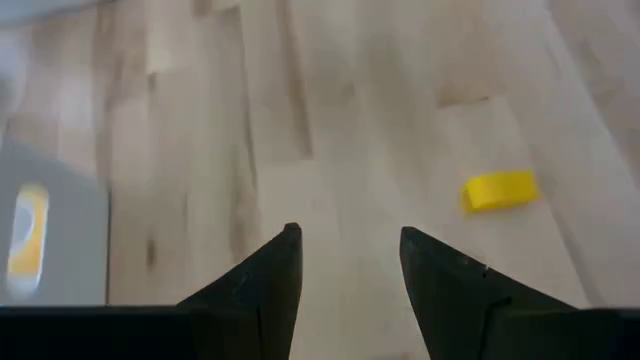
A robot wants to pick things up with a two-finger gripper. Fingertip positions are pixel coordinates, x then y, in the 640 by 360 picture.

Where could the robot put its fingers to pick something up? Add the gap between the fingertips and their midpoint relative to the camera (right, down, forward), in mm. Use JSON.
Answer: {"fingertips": [[489, 164], [505, 226]], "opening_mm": 38, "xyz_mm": [102, 6, 189]}

